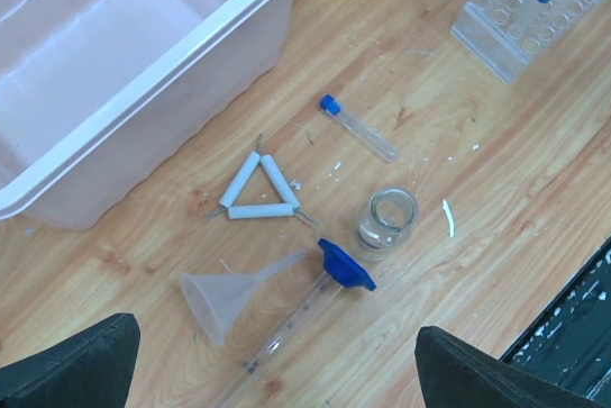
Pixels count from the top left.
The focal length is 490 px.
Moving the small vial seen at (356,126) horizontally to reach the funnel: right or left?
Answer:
left
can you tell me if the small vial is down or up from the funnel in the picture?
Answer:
up
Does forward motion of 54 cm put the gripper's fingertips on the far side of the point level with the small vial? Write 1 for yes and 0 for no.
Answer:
1
